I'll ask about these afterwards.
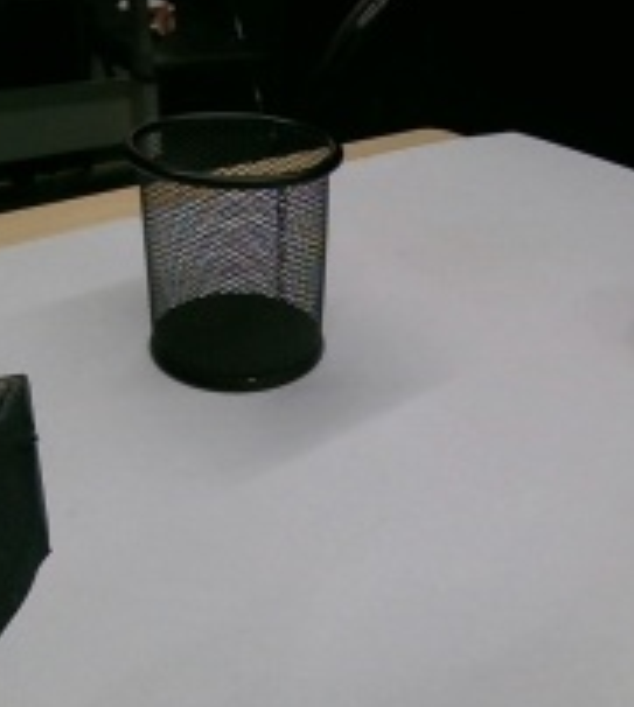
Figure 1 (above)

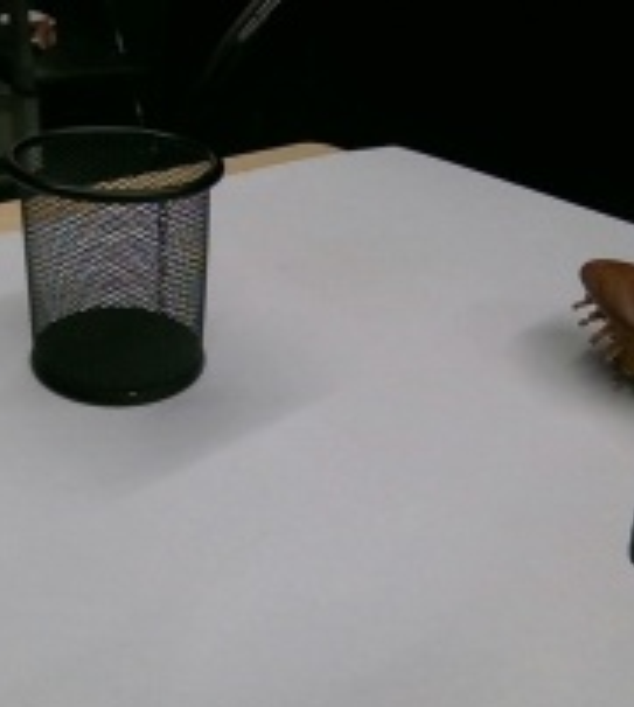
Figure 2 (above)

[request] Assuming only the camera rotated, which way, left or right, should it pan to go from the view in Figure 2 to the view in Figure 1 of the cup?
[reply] Left.
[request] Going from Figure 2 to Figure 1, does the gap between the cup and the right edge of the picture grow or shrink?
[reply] Shrink.
